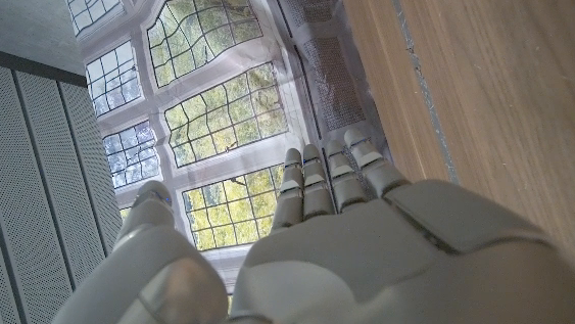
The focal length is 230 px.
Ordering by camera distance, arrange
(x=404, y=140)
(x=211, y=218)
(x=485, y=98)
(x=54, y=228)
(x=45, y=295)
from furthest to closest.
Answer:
(x=54, y=228) → (x=45, y=295) → (x=211, y=218) → (x=404, y=140) → (x=485, y=98)

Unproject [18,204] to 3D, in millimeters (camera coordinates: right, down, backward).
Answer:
(-1231, 181, -998)

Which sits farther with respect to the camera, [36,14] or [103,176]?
[103,176]

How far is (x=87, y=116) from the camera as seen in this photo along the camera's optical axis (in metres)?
1.418

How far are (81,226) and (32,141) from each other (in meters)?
0.461

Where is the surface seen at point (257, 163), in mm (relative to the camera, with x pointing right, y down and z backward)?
(-75, 3, -567)

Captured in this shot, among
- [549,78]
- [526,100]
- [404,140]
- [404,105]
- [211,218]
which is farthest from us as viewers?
[211,218]

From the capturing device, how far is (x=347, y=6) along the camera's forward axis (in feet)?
1.772

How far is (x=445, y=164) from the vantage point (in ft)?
1.023

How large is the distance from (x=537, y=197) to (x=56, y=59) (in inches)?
77.49

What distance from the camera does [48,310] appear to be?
98.7 centimetres

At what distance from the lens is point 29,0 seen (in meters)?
0.935

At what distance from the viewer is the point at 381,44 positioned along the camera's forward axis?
0.410 m

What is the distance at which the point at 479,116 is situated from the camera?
0.220 meters

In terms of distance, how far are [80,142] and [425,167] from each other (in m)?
1.762

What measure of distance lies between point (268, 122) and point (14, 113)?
1410 mm

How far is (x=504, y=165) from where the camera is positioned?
0.209 m

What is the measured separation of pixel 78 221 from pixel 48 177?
0.252 meters

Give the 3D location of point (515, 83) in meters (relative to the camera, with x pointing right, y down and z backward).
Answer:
(0.166, -0.053, -0.172)

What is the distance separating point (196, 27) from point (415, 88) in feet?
1.685

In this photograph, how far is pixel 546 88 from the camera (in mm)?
152

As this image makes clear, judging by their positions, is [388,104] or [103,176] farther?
[103,176]

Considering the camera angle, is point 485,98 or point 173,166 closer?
point 485,98
